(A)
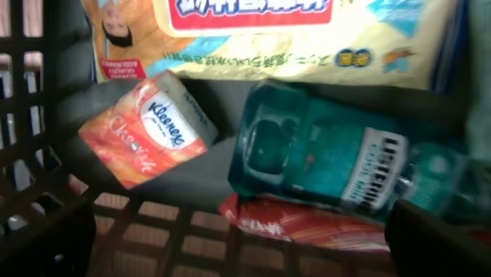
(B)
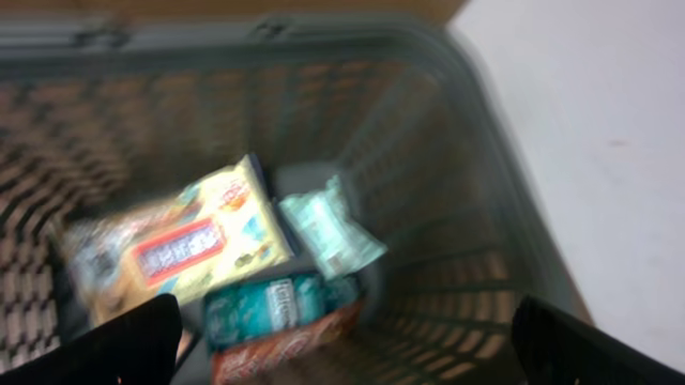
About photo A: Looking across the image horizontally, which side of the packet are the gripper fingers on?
right

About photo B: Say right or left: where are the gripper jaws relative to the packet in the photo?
right

